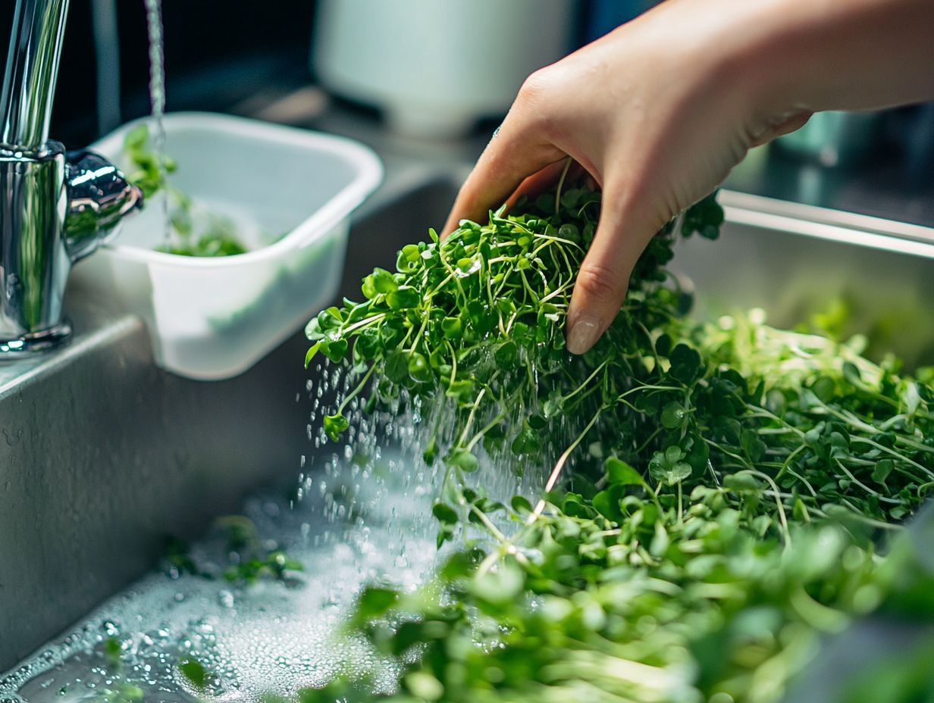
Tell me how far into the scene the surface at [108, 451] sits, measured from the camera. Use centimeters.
It's roughly 67.8cm from the lens.
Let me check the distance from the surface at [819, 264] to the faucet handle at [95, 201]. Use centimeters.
approx 39.6cm
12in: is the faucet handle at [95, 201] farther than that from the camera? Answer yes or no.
Yes
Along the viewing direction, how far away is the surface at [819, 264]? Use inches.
Around 30.6in.
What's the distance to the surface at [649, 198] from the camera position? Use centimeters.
The surface at [649, 198] sits about 57.0cm away.
